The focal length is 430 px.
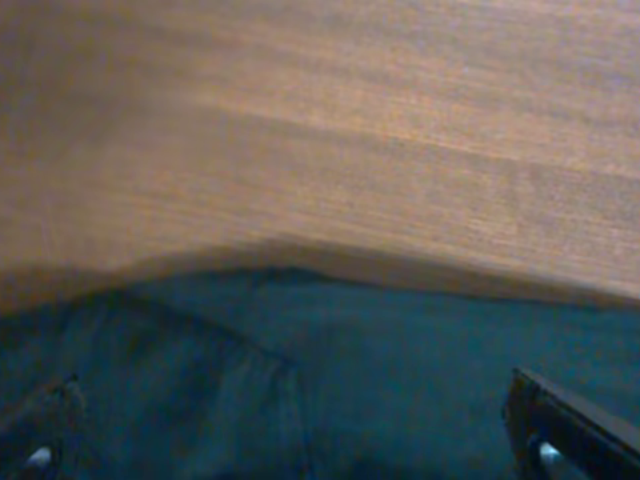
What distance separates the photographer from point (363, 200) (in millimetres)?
301

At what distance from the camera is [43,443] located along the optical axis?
7.7 centimetres

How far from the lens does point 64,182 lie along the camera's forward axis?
29.5 centimetres

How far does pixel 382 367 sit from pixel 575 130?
0.715ft

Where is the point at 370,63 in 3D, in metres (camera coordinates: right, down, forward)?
(0.036, -0.130, 0.319)

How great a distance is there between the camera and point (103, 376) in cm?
25.4

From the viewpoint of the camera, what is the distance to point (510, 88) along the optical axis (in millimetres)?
320

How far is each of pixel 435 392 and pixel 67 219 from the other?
270 millimetres

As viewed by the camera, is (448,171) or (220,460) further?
(448,171)

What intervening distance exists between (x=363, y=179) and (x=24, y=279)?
9.50 inches

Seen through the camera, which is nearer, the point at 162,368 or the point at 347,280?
the point at 162,368

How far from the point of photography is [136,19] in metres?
0.319

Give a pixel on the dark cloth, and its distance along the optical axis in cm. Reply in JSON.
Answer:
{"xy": [272, 388], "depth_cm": 26.3}

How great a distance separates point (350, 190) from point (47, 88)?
0.235 meters

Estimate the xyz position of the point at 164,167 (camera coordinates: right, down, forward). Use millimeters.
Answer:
(-110, -51, 300)

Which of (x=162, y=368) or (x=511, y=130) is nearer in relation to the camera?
(x=162, y=368)

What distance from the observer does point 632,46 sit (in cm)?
33.0

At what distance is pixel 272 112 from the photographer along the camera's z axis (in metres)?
0.310
